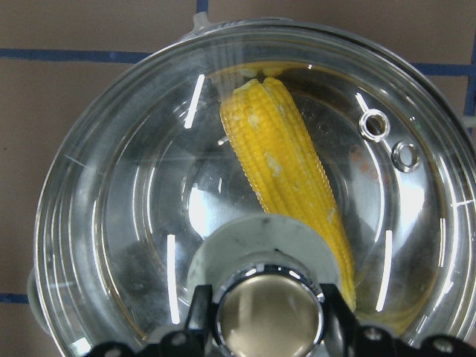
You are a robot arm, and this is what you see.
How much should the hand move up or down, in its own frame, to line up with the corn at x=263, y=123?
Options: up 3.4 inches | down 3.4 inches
up 3.4 inches
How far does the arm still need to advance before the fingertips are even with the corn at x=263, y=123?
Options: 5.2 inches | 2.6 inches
2.6 inches
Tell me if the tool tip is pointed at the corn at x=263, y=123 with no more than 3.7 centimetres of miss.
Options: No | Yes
No
